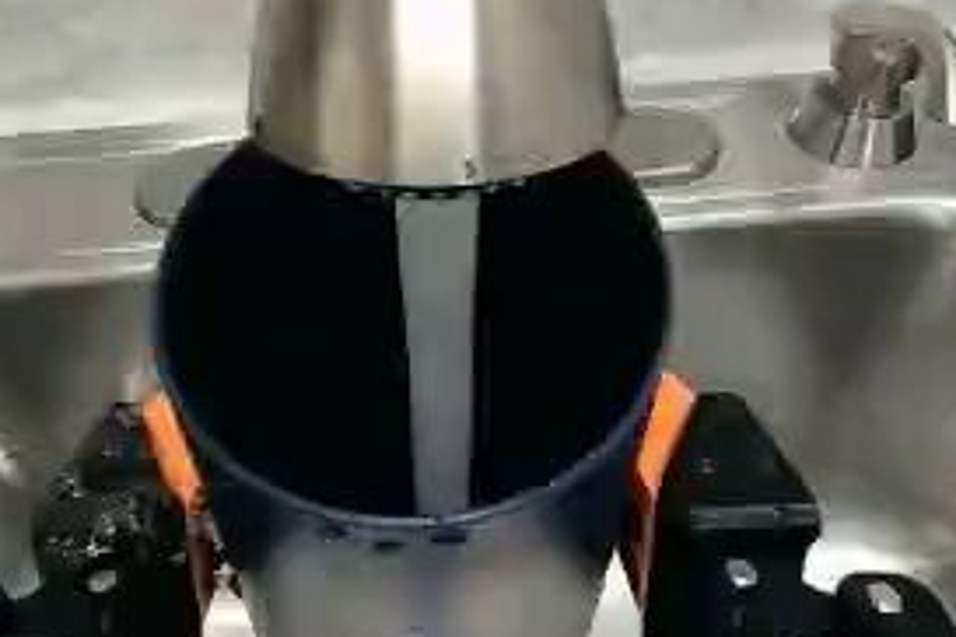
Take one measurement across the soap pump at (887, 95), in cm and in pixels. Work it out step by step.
True size ≈ 7.2 cm
Edges: (855, 169), (925, 12)
Size in pixels = sqrt((925 - 855)^2 + (169 - 12)^2) = 172 px
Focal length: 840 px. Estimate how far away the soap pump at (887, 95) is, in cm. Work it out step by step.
Depth = focal length * true size / size in pixels = 840 * 7.2 / 172 = 35.2 cm
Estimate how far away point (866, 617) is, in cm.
11.7
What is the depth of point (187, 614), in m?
0.14
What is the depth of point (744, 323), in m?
0.39
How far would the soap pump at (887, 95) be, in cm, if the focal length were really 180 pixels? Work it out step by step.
Depth = focal length * true size / size in pixels = 180 * 7.2 / 172 = 7.5 cm
